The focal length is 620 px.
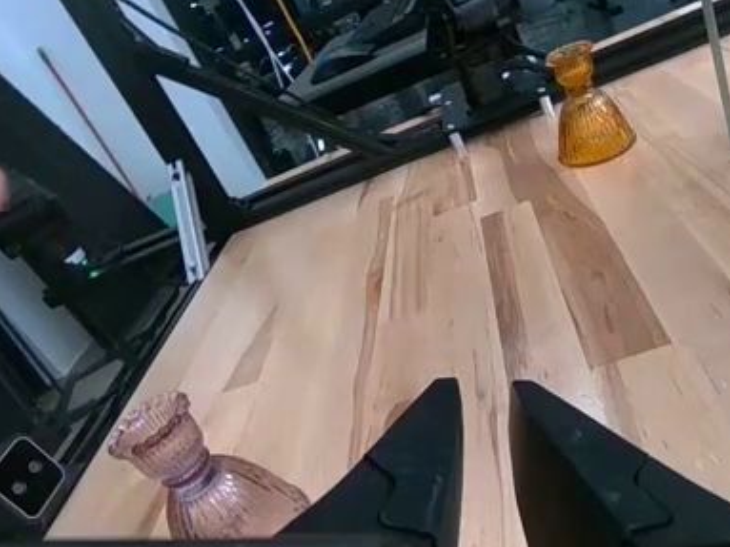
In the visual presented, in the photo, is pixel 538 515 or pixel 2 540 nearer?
pixel 538 515

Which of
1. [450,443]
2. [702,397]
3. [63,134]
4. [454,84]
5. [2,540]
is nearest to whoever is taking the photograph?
[450,443]

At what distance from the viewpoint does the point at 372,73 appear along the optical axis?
1065 millimetres

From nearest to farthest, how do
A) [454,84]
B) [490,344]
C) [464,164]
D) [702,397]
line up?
[702,397] < [490,344] < [464,164] < [454,84]

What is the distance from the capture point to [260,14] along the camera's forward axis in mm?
3654

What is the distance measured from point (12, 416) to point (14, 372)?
194mm

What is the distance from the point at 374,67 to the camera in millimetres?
1062

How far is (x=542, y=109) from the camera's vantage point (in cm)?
68.8

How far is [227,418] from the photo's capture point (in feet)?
1.435

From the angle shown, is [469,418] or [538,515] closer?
[538,515]

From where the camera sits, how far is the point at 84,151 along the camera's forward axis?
3244 mm

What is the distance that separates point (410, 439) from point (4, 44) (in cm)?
369.4

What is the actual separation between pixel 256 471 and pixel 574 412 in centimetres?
25.9

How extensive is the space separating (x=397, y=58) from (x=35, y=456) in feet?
2.695

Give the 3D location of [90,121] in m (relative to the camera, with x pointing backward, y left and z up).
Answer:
(-3.395, 1.401, 0.783)

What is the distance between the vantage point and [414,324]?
1.412ft

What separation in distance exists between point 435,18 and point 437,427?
0.644 metres

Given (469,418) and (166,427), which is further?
(469,418)

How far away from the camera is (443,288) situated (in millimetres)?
454

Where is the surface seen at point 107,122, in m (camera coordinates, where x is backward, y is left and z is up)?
(-3.437, 1.332, 0.785)

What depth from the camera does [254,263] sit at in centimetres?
67.6

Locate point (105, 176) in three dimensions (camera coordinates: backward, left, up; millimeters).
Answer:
(-3336, 1305, 492)

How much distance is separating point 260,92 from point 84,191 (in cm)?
261.5
